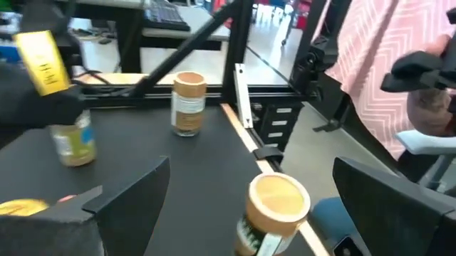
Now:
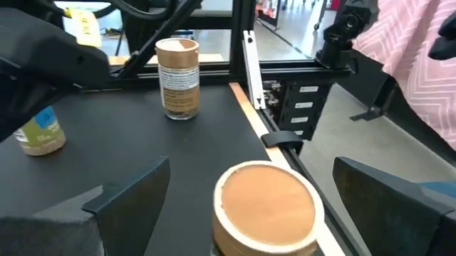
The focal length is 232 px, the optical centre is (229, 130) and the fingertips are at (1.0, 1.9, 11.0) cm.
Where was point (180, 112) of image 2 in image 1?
[187, 130]
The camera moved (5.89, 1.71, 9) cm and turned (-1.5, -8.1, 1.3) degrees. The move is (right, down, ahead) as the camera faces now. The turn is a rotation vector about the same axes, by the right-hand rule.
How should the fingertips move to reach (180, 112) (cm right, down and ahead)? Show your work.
Same point in image 1: (187, 130)
Lens distortion: small
With the camera's turn undone = (187, 130) rotated by (1.5, 8.1, -1.3) degrees = (220, 125)
Shift in x = 220 − 180 = 40 px
Pixels from centre = 220 − 229 = -9 px
Depth = (focal length × move right − pixels from centre × move ahead) ÷ shift = (232 × 5.89 − (-9) × 9) ÷ 40 = (1366.48 − (-81)) ÷ 40 = 1447.48 ÷ 40 = 36.2 cm
Right of the camera = (x − centre x) × depth ÷ focal length = (180 − 229) × 36.2 ÷ 232 = -7.6 cm
Down from the camera = (y − centre y) × depth ÷ focal length = (112 − 130) × 36.2 ÷ 232 = -2.8 cm
From the fingertips = (right, down, depth) − fingertips = (-7.6, -2.8, 36.2) − (1.0, 1.9, 11.0) = (-8.6, -4.7, 25.2) cm
Between the fingers? no
